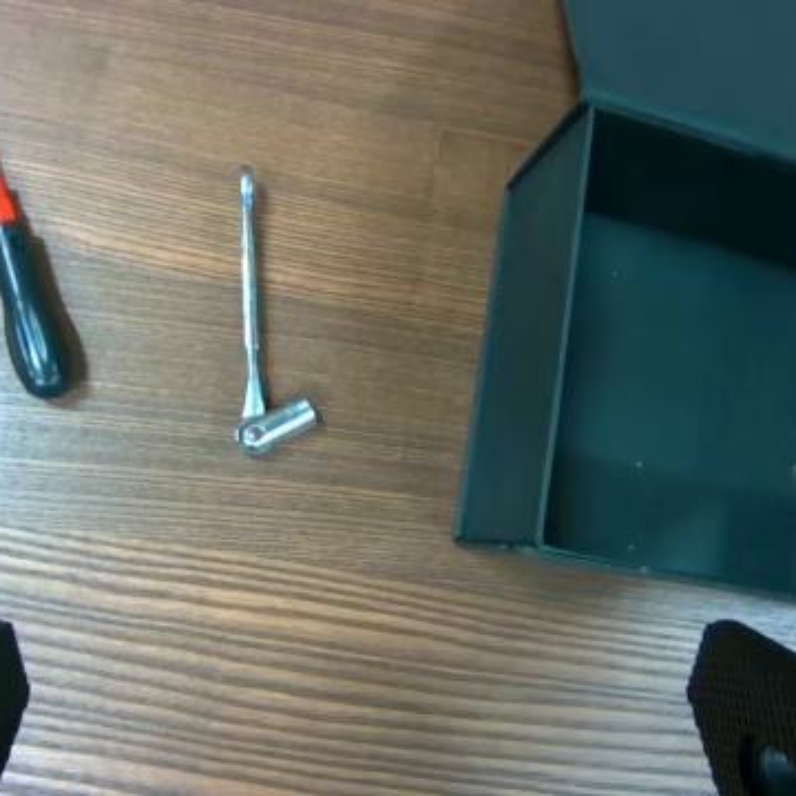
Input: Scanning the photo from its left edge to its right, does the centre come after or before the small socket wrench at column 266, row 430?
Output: after
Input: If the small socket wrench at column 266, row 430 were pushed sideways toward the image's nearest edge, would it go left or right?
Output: left
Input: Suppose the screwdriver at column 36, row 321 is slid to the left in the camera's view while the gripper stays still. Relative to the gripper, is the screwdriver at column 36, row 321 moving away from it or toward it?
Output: away from it
